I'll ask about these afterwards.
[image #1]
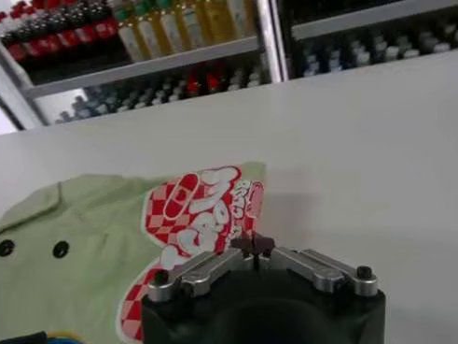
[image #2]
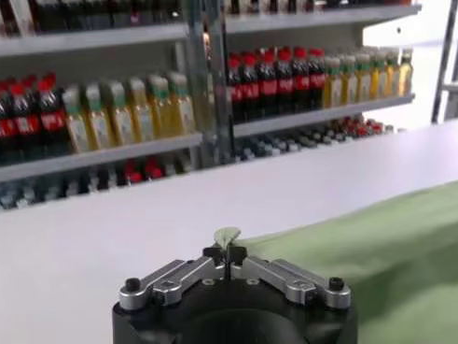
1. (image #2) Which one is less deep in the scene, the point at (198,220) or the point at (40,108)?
the point at (198,220)
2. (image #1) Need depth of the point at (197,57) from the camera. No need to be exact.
97 cm
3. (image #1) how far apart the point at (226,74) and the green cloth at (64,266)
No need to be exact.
97 cm
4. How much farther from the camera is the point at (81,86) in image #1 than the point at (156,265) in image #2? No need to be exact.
77 cm
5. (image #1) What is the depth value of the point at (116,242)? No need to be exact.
28 cm
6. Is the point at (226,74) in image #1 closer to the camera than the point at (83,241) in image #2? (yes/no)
no
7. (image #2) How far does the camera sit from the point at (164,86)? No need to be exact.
103 cm
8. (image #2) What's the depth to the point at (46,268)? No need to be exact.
34 cm
